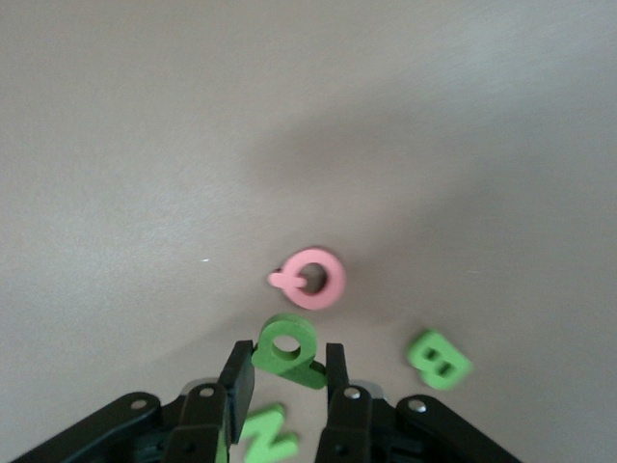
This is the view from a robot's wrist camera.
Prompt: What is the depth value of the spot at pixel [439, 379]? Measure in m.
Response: 0.207 metres.

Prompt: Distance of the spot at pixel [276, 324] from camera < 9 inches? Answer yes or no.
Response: Yes.

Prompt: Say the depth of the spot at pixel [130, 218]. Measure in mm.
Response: 199 millimetres.

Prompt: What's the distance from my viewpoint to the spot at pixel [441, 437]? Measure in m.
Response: 0.095 metres.

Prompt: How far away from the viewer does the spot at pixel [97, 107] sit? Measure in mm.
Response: 190 millimetres.

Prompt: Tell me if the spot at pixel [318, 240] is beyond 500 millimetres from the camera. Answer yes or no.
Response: No.

